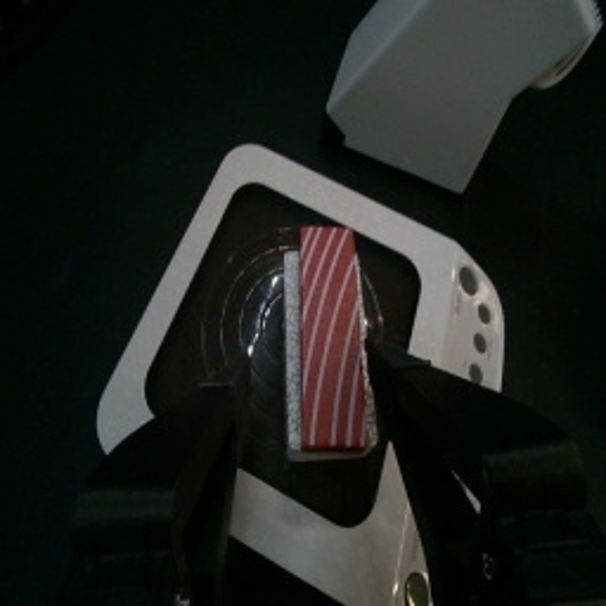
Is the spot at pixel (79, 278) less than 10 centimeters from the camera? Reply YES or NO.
NO
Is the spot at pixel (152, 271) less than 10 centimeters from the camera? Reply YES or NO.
NO
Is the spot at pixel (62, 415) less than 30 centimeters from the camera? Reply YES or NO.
YES
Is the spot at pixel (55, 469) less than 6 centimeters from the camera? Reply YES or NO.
NO
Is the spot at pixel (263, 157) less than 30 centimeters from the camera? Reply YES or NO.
YES
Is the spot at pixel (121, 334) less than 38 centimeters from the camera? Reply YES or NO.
YES
